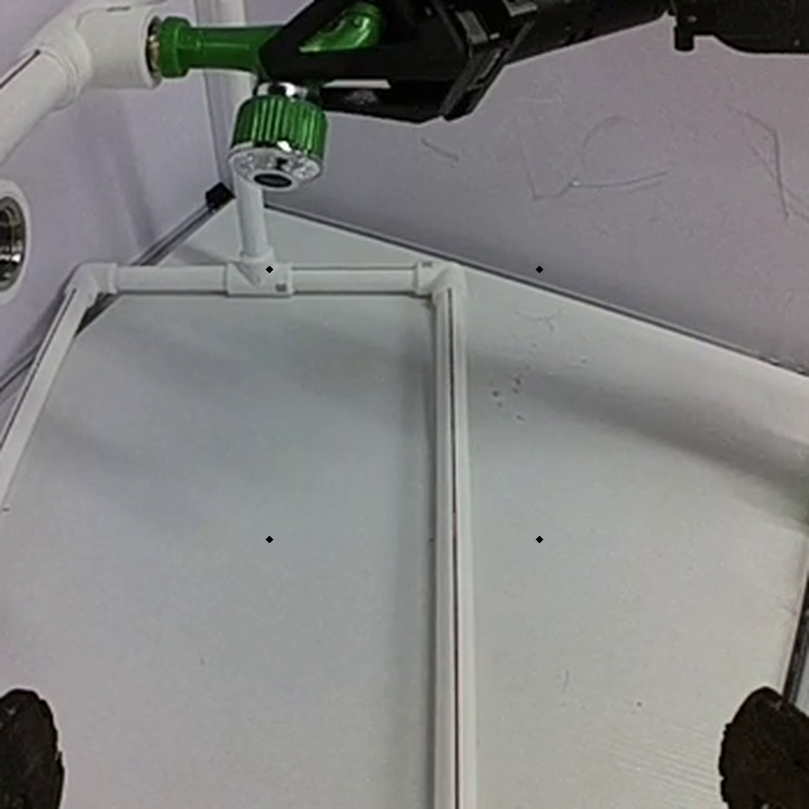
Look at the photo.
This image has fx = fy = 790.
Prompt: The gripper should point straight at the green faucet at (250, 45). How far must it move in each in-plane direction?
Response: left 2.5 inches; up 2.6 inches

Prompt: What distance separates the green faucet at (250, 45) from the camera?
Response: 12.1 inches

